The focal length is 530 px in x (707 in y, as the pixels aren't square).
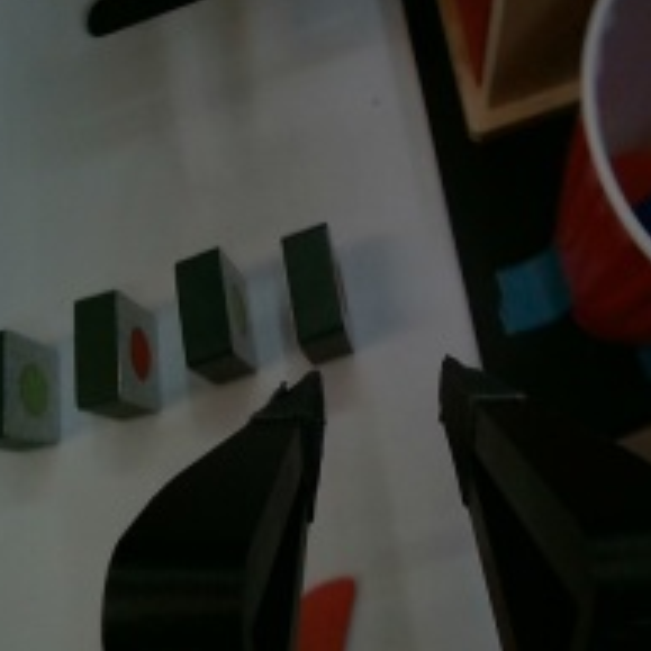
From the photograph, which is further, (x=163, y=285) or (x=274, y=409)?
(x=163, y=285)

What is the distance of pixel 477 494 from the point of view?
121mm

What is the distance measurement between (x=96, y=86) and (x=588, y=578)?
30.5 centimetres

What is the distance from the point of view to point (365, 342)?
0.797 feet

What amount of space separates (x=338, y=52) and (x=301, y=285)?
0.11m

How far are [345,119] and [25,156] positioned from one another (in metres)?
0.18

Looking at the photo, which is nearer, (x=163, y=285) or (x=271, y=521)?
(x=271, y=521)

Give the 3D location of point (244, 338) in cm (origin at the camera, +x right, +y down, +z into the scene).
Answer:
(-3.6, 0.5, 23.7)

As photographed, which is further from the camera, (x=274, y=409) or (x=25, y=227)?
(x=25, y=227)

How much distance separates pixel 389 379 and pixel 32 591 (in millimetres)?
179

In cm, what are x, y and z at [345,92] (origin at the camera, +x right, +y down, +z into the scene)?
(1.1, -8.9, 27.0)

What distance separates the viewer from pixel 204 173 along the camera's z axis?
27.4 cm

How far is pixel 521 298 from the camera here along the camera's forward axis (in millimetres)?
236

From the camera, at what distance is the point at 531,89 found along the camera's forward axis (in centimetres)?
23.9

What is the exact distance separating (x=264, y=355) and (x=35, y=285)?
0.414 feet

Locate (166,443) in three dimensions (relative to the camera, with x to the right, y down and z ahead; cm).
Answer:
(-7.3, 4.1, 24.9)

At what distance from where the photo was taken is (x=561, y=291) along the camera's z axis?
23.3cm

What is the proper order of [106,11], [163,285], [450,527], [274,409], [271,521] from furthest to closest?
[106,11] > [163,285] > [450,527] > [274,409] > [271,521]

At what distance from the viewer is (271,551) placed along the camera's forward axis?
9.2cm

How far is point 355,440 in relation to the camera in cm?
23.5

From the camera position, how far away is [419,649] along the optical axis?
0.21m

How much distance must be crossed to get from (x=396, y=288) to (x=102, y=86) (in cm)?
18.4

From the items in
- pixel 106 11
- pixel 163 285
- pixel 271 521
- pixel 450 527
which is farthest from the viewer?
pixel 106 11
